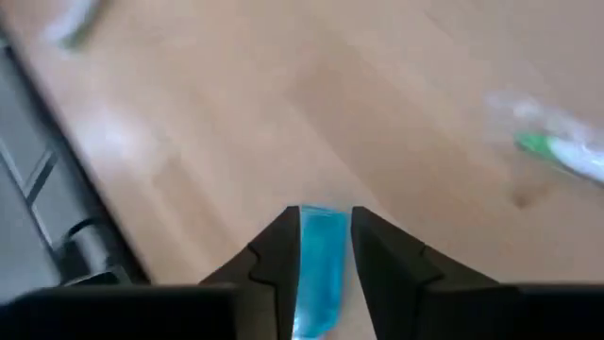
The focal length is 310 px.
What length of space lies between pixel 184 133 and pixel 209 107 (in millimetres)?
30

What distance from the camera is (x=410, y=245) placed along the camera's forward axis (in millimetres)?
75

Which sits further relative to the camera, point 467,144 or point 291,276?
point 467,144

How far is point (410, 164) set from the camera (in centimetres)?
15.8

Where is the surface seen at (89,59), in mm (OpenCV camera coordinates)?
(-188, -96, 270)

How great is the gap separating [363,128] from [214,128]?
0.104m

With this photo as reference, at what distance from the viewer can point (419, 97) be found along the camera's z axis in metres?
0.155

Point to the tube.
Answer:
(319, 264)

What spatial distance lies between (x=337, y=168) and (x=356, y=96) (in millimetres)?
41

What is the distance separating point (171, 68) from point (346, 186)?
0.518ft

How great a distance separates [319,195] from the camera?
7.09 inches

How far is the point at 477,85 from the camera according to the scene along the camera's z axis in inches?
5.66

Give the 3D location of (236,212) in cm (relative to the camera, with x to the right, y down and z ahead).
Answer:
(-4.3, 3.0, 20.6)

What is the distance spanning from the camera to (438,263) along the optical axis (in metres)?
0.066

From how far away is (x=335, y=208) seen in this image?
6.94 inches

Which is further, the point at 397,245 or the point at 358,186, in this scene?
the point at 358,186

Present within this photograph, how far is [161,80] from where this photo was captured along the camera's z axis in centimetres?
23.2

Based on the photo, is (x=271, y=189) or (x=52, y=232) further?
(x=52, y=232)
